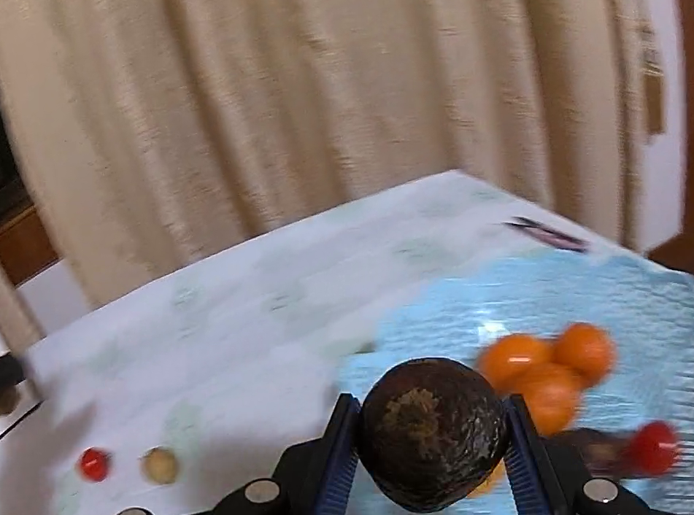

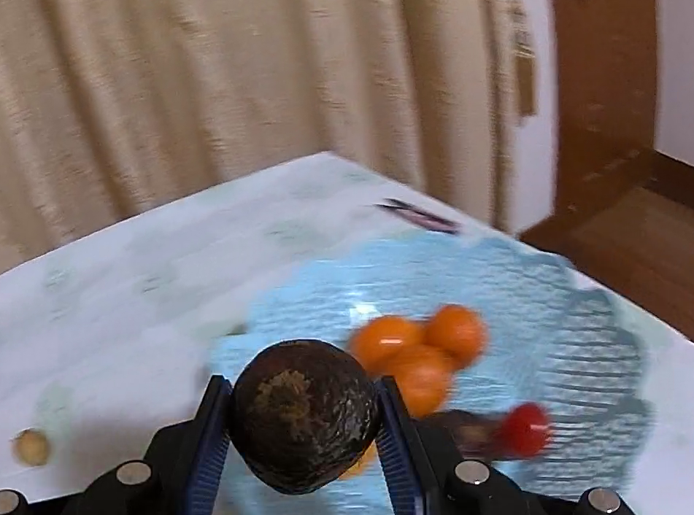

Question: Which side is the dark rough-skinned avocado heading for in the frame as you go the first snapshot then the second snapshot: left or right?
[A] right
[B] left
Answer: B

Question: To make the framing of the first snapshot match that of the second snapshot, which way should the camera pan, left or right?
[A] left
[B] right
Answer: B

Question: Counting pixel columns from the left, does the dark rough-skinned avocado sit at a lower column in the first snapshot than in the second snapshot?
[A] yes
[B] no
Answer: B

